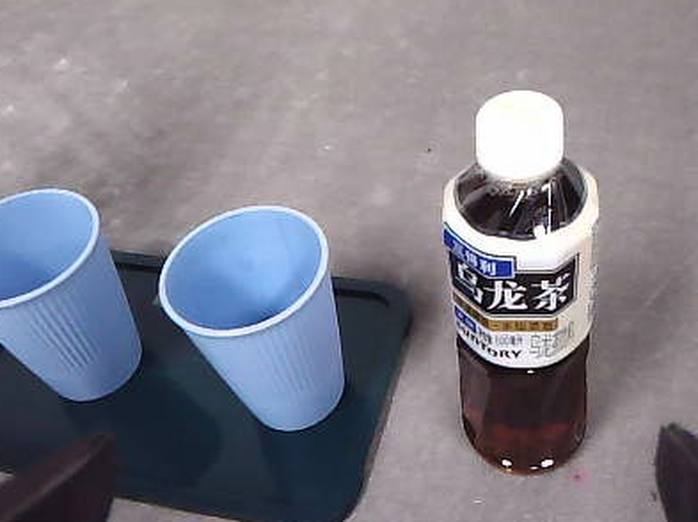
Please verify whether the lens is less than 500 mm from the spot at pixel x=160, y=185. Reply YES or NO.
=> NO
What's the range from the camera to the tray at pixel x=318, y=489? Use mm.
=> 412 mm
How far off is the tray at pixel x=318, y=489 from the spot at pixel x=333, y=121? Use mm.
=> 303 mm
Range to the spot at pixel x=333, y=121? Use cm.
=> 61.5 cm
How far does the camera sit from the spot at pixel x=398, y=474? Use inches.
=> 16.3 in
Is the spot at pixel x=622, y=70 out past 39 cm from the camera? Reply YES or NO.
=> YES
